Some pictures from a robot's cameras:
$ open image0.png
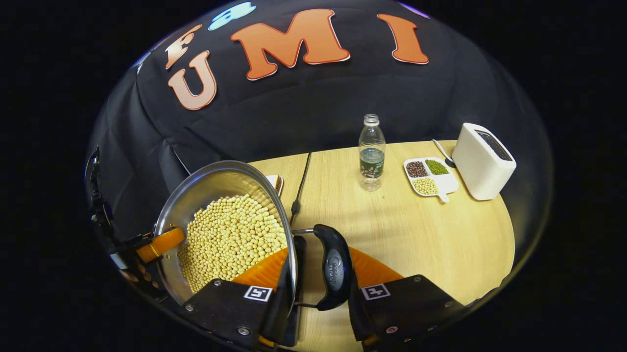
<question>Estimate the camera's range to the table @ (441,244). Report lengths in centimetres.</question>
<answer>24.0cm</answer>
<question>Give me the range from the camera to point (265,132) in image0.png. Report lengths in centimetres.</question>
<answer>62.0cm</answer>
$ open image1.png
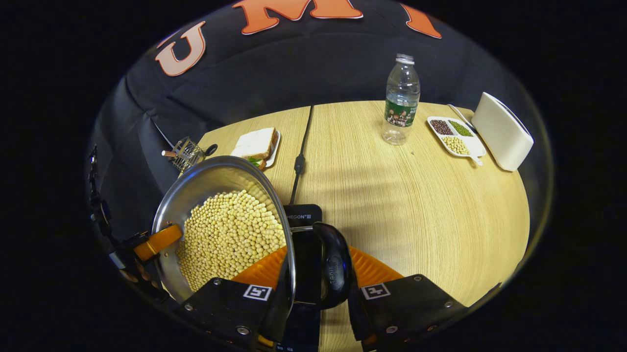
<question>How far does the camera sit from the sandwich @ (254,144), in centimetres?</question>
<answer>35.6cm</answer>
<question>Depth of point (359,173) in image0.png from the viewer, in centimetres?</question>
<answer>47.3cm</answer>
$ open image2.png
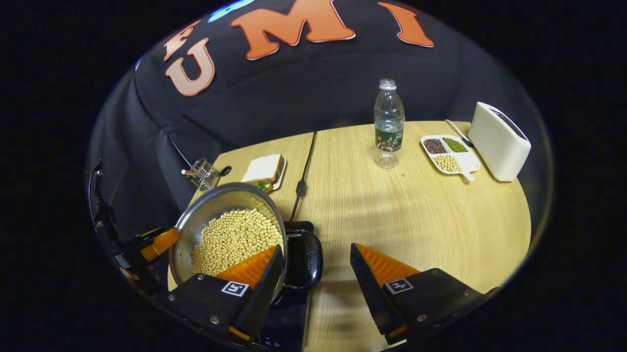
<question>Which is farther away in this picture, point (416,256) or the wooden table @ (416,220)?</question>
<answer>the wooden table @ (416,220)</answer>
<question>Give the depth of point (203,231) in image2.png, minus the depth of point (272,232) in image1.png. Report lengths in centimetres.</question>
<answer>5.8cm</answer>
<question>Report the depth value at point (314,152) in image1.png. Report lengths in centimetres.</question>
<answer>34.6cm</answer>
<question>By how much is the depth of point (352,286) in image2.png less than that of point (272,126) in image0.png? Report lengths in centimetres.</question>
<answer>38.9cm</answer>
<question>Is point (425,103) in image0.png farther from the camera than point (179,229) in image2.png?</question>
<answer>yes</answer>
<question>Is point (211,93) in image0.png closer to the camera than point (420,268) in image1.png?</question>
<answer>no</answer>
